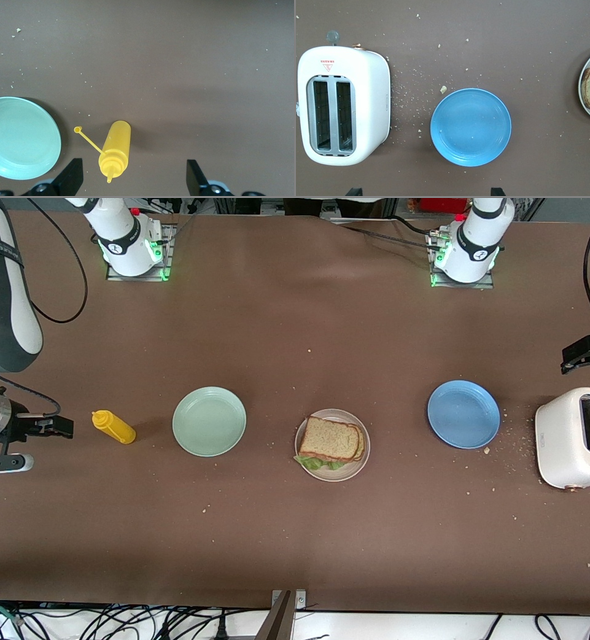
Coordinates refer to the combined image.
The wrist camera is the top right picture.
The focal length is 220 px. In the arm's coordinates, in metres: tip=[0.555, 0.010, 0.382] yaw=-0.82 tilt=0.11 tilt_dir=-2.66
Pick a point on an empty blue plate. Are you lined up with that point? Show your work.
Empty blue plate: pixel (471, 126)
Going straight down, the gripper lands at: (441, 106)
Error right in the picture ≈ 0.074 m
Error up in the picture ≈ -0.057 m
Picture right, in the arm's axes = (cos(yaw), sin(yaw)) = (cos(-0.82), sin(-0.82)) = (0.682, -0.731)
Picture up, in the arm's axes = (-sin(yaw), cos(yaw)) = (0.731, 0.682)
Move = error right × picture right + error up × picture up = 0.074 × (0.682, -0.731) + (-0.057) × (0.731, 0.682) = (0.009, -0.093) m
Goal = tip + move = (0.555, 0.010) + (0.009, -0.093) = (0.564, -0.083) m
Distance to move = √(0.009² + (-0.093)²) = 0.093 m
Lined up (within 0.02 m)? 0.093 ≥ 0.02, so no
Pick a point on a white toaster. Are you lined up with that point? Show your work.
White toaster: pixel (345, 111)
Going straight down, the gripper lands at: (441, 106)
Error right in the picture ≈ -0.182 m
Error up in the picture ≈ 0.014 m, ignoring height (the point only appears below the landing spot because of the viewpoint)
Picture right, in the arm's axes = (cos(yaw), sin(yaw)) = (cos(-0.82), sin(-0.82)) = (0.682, -0.731)
Picture up, in the arm's axes = (-sin(yaw), cos(yaw)) = (0.731, 0.682)
Move = error right × picture right + error up × picture up = -0.182 × (0.682, -0.731) + 0.014 × (0.731, 0.682) = (-0.114, 0.143) m
Goal = tip + move = (0.555, 0.010) + (-0.114, 0.143) = (0.441, 0.153) m
Distance to move = √((-0.114)² + 0.143²) = 0.183 m
Lined up (within 0.02 m)? 0.183 ≥ 0.02, so no
